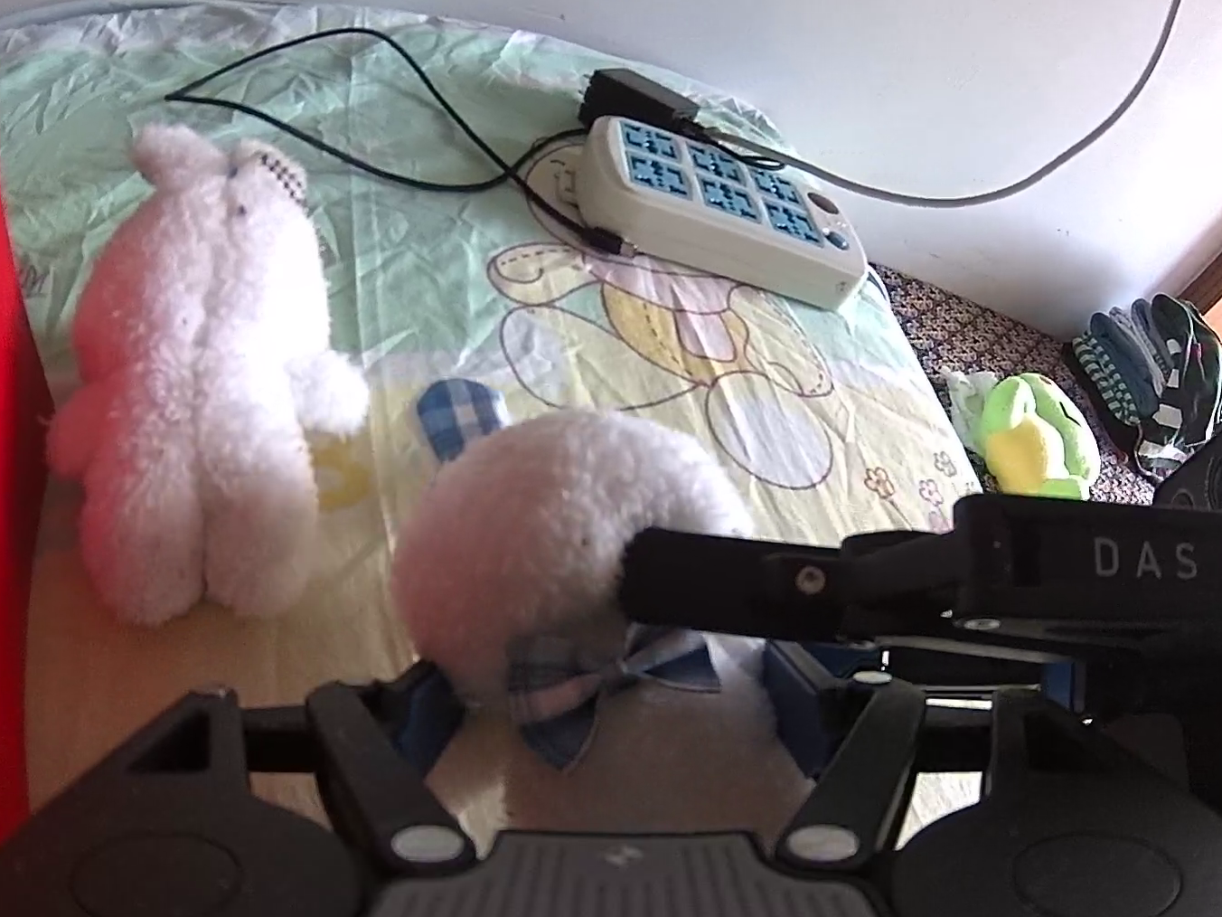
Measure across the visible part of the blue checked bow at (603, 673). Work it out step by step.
Real span ≈ 3.5 cm
Edge pixels: (514, 720), (687, 630)
Apparent span = sqrt((687 - 514)^2 + (720 - 630)^2) = 195 px
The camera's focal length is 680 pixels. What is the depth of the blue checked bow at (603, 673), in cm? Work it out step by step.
Depth = focal length * real span / apparent span = 680 * 3.5 / 195 = 12.2 cm
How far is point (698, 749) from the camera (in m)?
0.115
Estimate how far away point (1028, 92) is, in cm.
54.0
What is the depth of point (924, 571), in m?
0.094
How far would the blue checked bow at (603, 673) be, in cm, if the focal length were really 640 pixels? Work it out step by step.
Depth = focal length * real span / apparent span = 640 * 3.5 / 195 = 11.5 cm
